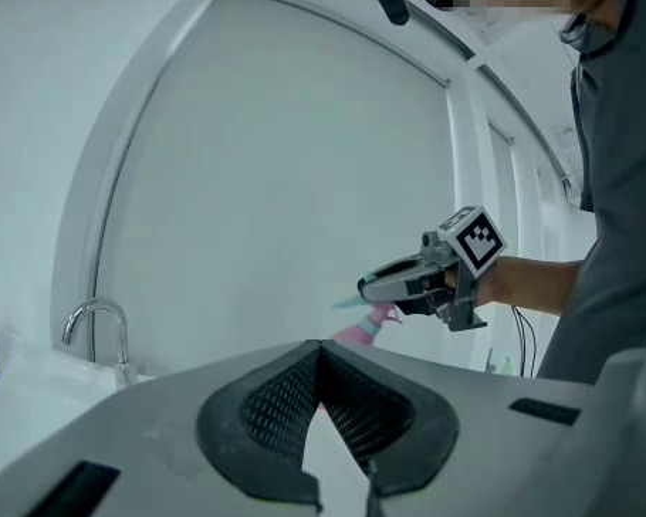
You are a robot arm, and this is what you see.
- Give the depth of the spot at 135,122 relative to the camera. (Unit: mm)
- 505 mm.
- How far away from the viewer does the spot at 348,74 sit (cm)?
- 82.8 cm.
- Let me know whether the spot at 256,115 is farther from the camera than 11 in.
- Yep.
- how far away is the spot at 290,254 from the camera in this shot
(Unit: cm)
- 73.3 cm.
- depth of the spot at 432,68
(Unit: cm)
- 105.9 cm.
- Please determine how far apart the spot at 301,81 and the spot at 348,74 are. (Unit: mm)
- 276 mm.
